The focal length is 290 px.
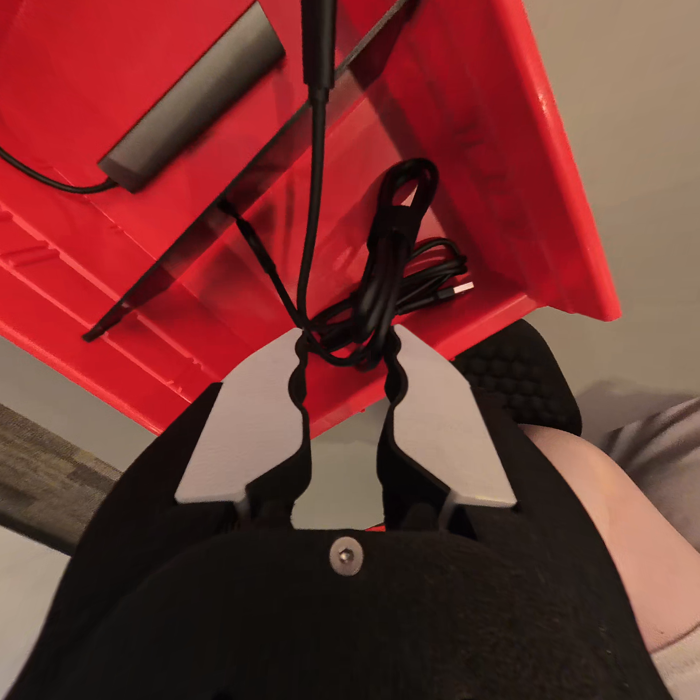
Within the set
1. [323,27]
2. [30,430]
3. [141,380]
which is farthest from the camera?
[30,430]

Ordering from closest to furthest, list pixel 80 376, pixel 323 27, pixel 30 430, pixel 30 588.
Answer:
pixel 323 27
pixel 80 376
pixel 30 430
pixel 30 588

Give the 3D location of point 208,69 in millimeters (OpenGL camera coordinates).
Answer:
(-71, 141, -147)

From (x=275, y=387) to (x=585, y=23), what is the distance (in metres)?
0.234

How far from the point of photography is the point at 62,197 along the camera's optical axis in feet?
0.573

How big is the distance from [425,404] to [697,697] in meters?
0.267

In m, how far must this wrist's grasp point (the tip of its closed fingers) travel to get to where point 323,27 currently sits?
0.103

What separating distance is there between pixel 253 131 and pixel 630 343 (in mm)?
320

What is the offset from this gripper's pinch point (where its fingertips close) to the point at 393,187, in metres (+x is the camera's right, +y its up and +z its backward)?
(0.026, 0.084, -0.024)

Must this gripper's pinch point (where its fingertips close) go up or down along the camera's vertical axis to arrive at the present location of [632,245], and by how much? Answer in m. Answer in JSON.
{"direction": "up", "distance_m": 0.063}

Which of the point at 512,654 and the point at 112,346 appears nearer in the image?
the point at 512,654

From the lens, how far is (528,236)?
136 mm

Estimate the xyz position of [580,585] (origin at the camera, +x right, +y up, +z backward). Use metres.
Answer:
(0.039, -0.040, -0.050)

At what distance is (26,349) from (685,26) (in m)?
0.354

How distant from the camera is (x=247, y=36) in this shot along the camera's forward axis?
0.142 metres

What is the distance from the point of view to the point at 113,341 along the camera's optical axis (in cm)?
15.8

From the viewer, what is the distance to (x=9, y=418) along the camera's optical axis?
1.302m

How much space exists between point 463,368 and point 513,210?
129mm

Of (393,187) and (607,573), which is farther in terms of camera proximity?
(393,187)

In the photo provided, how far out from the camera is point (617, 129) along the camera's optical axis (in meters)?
0.170

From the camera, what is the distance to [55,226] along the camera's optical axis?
0.535 ft

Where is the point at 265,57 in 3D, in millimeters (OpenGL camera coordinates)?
(-43, 147, -148)

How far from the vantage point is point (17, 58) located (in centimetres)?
15.5

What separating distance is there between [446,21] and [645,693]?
16.3 centimetres

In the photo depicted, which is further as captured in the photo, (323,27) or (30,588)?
(30,588)

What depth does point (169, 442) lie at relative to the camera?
2.87 inches

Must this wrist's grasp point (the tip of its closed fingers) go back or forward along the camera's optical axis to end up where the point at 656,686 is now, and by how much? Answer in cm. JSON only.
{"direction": "back", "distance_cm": 10.4}
